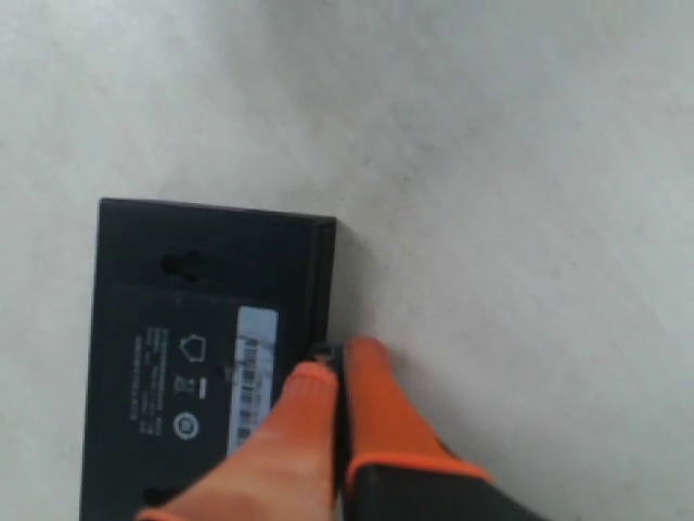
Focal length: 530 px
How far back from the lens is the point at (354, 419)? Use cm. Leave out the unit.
8.5
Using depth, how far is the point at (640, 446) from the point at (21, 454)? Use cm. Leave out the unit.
17.0
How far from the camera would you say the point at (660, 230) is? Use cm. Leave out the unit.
12.3
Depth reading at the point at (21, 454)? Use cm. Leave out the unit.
16.0
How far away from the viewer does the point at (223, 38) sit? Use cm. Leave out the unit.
14.1
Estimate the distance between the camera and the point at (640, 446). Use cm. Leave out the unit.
12.6
